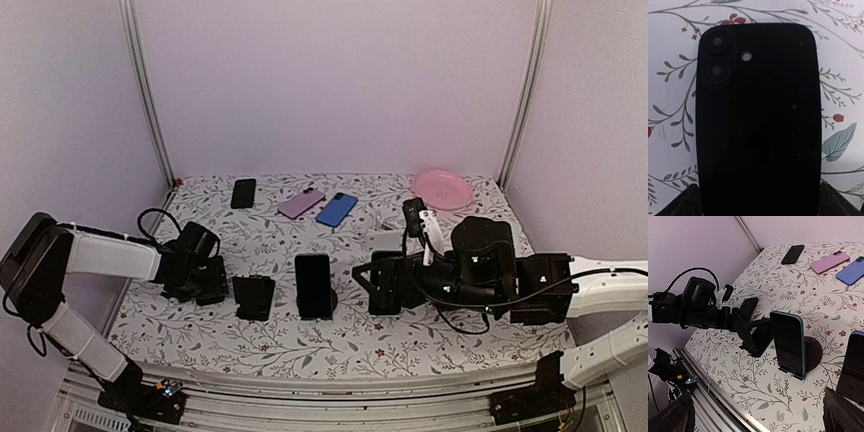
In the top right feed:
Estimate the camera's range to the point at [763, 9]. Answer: 0.107m
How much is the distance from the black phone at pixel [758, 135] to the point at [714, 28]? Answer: 0.068m
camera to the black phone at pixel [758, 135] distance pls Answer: 0.092m
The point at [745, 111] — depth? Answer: 0.092m
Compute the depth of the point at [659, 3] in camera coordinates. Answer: 0.104m
